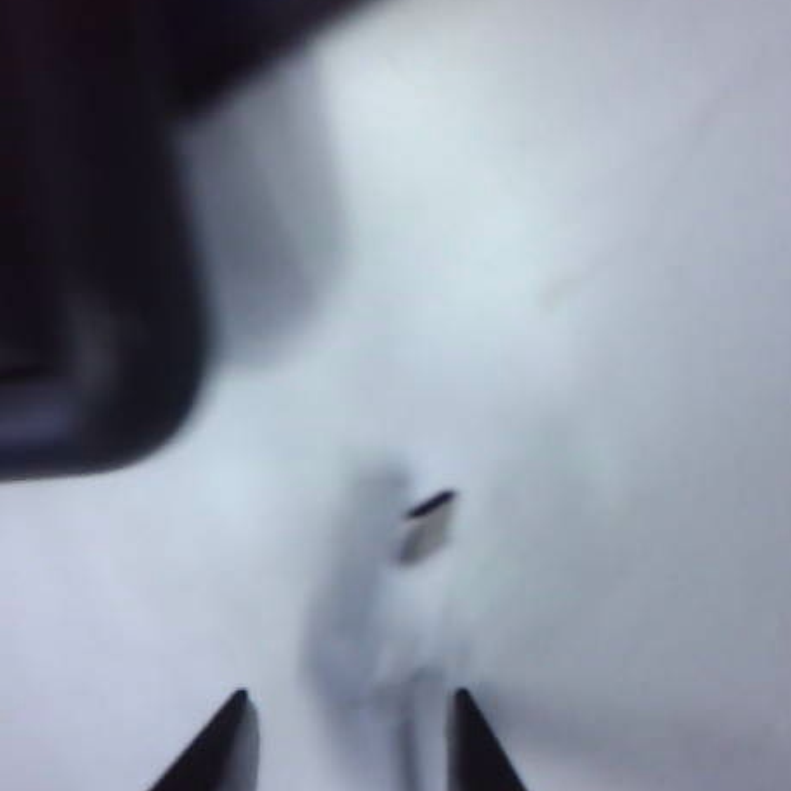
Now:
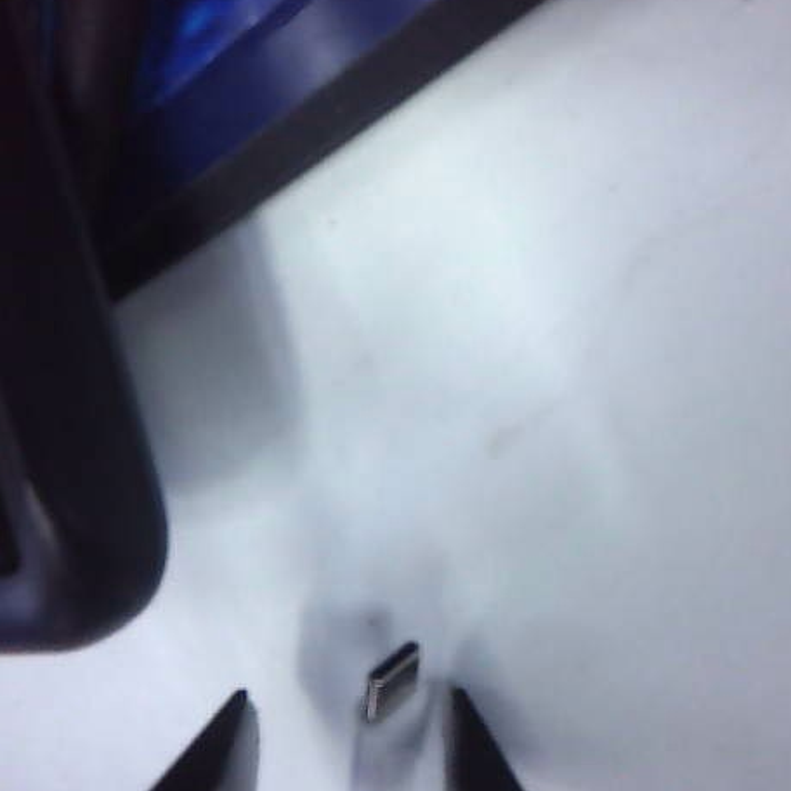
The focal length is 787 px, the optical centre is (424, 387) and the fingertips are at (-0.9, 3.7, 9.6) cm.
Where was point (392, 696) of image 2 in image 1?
[426, 542]
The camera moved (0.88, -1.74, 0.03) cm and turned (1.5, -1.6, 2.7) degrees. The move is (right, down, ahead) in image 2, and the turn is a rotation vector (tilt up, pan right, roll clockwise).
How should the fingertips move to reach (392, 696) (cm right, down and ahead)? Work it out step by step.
In image 1: (426, 542)
Lens distortion: small
Without the rotation = (426, 542) rotated by (-1.5, 1.6, -2.7) degrees = (456, 563)
Disparity in y = 563 - 696 = -133 px
Pixels from centre = 563 - 387 = 176 px
Depth = (focal length * move down - pixels from centre * move ahead) / disparity = (787 * (-1.74) - 176 * 0.03) / (-133) = (-1369.38 - 5.28) / (-133) = -1374.66 / (-133) = 10.3 cm
Right of the camera = (x - centre x) * depth / focal length = (392 - 424) * 10.3 / 787 = -0.4 cm
Down from the camera = (y - centre y) * depth / focal length = (696 - 387) * 10.3 / 787 = 4.0 cm
Offset = (right, down, depth) - fingertips = (-0.4, 4.0, 10.3) - (-0.9, 3.7, 9.6) = (0.5, 0.3, 0.7) cm
Between the fingers? maybe
